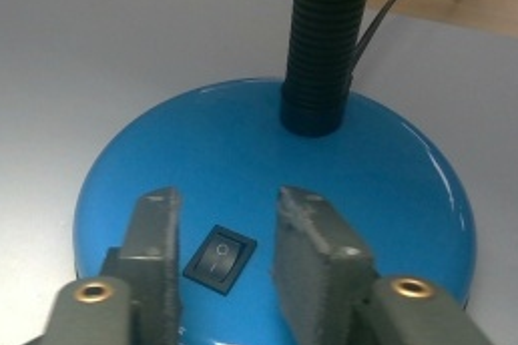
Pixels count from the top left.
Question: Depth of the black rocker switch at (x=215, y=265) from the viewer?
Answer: 13 centimetres

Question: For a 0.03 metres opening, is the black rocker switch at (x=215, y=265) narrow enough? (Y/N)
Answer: Y

